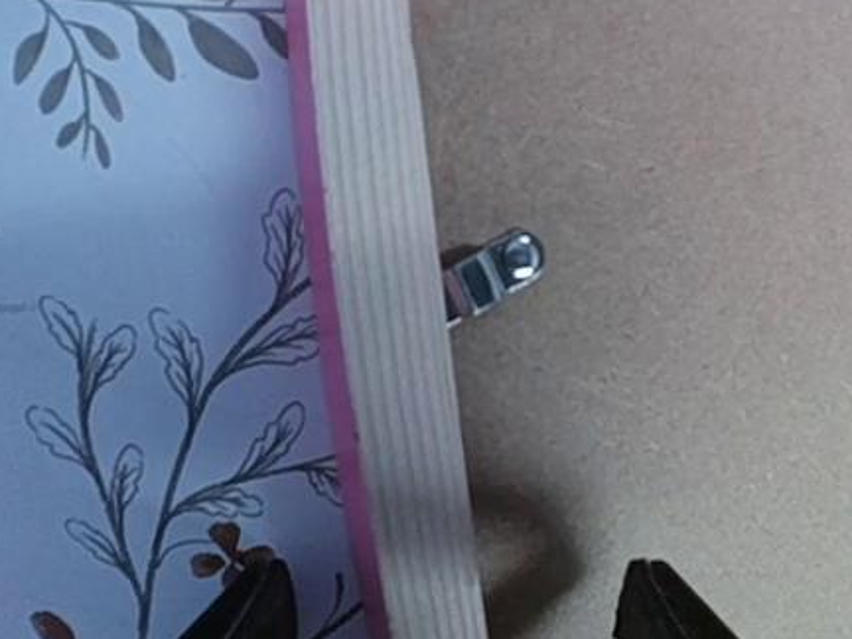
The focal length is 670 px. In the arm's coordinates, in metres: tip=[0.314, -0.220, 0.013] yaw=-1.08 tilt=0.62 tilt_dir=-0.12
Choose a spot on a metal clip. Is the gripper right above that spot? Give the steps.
Metal clip: at (497, 269)
Going straight down, the gripper lands at: (457, 594)
Error right in the image ≈ 0.009 m
Error up in the image ≈ 0.050 m
Image right, in the arm's axes = (cos(yaw), sin(yaw)) = (cos(-1.08), sin(-1.08)) = (0.471, -0.882)
Image up, in the arm's axes = (-sin(yaw), cos(yaw)) = (0.882, 0.471)
Move = error right × image right + error up × image up = 0.009 × (0.471, -0.882) + 0.050 × (0.882, 0.471) = (0.048, 0.016) m
New position = tip + move = (0.314, -0.220) + (0.048, 0.016) = (0.362, -0.204) m
Distance to move = √(0.048² + 0.016²) = 0.051 m
Lined up (within 0.02 m)? 0.051 ≥ 0.02, so no
